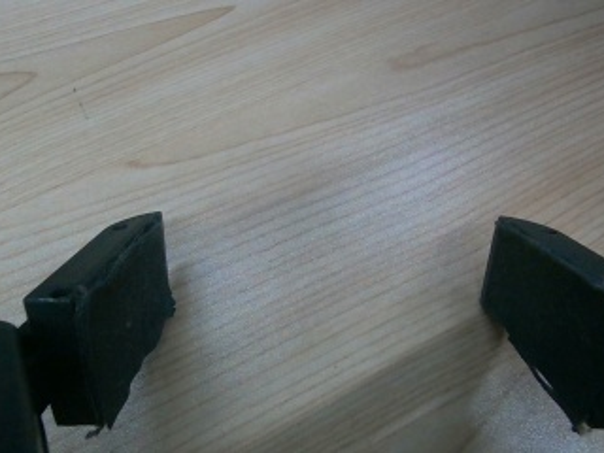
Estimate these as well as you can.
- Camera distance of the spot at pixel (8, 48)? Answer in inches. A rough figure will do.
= 6
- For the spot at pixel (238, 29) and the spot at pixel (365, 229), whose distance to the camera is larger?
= spot at pixel (238, 29)
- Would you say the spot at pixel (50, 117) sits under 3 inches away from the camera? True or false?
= false
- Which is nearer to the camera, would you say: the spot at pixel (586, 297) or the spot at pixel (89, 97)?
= spot at pixel (586, 297)
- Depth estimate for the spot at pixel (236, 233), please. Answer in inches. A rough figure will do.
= 5
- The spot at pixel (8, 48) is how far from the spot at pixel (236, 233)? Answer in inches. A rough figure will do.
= 5
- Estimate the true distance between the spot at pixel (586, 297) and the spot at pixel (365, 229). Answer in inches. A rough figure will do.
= 3
